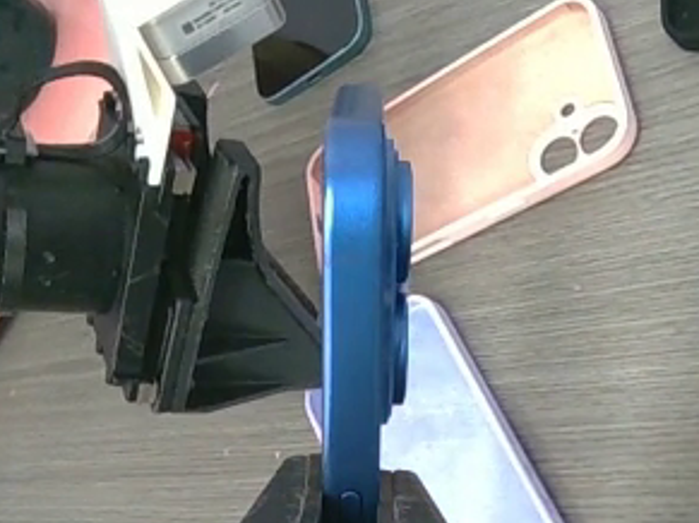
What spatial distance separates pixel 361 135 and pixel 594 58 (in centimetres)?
28.7

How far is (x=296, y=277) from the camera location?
1.488 feet

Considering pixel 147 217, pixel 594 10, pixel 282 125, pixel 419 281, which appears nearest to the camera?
pixel 147 217

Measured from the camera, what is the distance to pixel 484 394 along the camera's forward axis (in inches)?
14.28

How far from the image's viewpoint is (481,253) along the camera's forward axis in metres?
0.39

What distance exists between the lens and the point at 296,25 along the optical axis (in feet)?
1.62

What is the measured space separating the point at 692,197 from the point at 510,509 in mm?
131

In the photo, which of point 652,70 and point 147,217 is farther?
point 652,70

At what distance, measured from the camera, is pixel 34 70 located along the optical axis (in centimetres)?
59.7

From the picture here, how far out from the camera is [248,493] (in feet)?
1.43

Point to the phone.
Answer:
(359,265)

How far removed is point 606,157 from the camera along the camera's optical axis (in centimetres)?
35.5

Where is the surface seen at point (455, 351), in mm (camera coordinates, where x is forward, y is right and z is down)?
(376, 43, 37)

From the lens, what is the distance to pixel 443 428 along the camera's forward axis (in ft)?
1.22

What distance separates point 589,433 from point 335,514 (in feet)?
0.78

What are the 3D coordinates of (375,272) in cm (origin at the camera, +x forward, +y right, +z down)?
(11.2, 0.3, 0.1)

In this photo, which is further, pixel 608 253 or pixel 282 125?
pixel 282 125

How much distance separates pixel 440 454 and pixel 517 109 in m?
0.14
